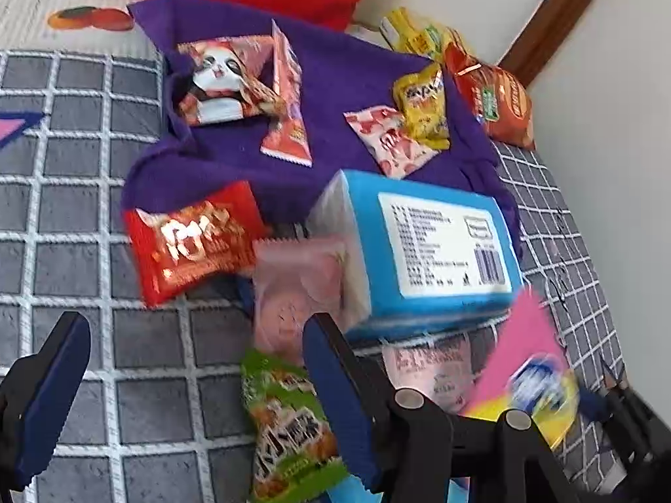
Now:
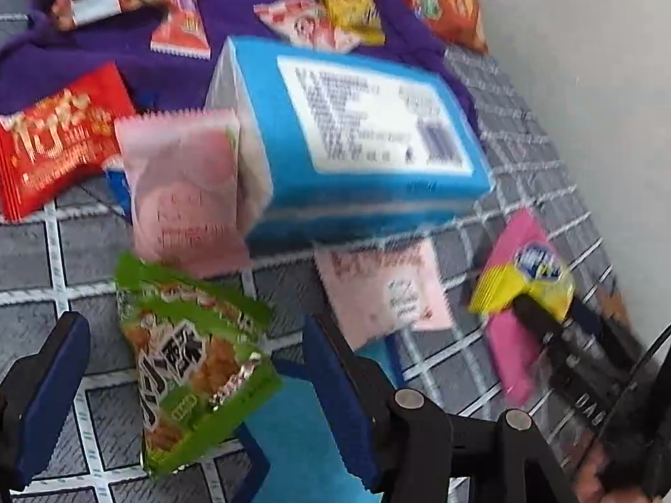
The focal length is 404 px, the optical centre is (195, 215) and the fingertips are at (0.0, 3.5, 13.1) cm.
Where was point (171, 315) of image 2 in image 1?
[293, 401]
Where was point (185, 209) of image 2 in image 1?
[298, 315]
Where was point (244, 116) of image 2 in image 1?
[350, 244]
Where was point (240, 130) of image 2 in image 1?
[346, 255]
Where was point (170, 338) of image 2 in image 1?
[293, 419]
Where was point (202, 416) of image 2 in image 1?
[309, 474]
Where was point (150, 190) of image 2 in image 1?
[273, 298]
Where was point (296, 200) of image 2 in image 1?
[383, 315]
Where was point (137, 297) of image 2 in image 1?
[258, 381]
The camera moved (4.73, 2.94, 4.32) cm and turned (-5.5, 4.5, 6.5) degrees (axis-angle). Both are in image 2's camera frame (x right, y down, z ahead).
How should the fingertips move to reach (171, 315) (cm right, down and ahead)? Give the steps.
Same point in image 1: (293, 401)
Lens distortion: too large to triangulate
Depth by eye ≈ 13.1 cm
Right of the camera = (x − centre x) × depth ÷ focal length = (171 − 195) × 13.1 ÷ 404 = -0.8 cm
Down from the camera = (y − centre y) × depth ÷ focal length = (315 − 215) × 13.1 ÷ 404 = 3.2 cm
Offset = (right, down, depth) − fingertips = (-0.8, 3.2, 13.1) − (0.0, 3.5, 13.1) = (-0.8, -0.3, 0.0) cm
If I closed now, would that point be between the fingertips? yes
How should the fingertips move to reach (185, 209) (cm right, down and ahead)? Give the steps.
Same point in image 1: (298, 315)
Lens distortion: too large to triangulate
Depth by eye ≈ 16.6 cm
Right of the camera = (x − centre x) × depth ÷ focal length = (185 − 195) × 16.6 ÷ 404 = -0.4 cm
Down from the camera = (y − centre y) × depth ÷ focal length = (209 − 215) × 16.6 ÷ 404 = -0.2 cm
Offset = (right, down, depth) − fingertips = (-0.4, -0.2, 16.6) − (0.0, 3.5, 13.1) = (-0.4, -3.7, 3.5) cm
If I closed now, would that point be between the fingertips? no
